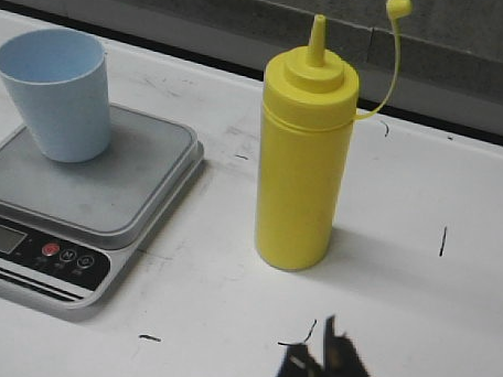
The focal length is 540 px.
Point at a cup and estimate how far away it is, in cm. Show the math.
Position in the image: (51, 68)
Endpoints: (46, 29), (60, 161)
Apparent span = √((60 - 46)² + (161 - 29)²) = 133 px
True span ≈ 10.1 cm
Depth = focal length × true span / apparent span = 540 × 10.1 / 133 = 41.0 cm
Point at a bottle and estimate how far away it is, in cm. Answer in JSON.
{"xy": [310, 90], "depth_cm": 33.1}
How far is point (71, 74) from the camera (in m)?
0.439
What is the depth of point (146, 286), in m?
0.423
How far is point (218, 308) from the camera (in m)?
0.419
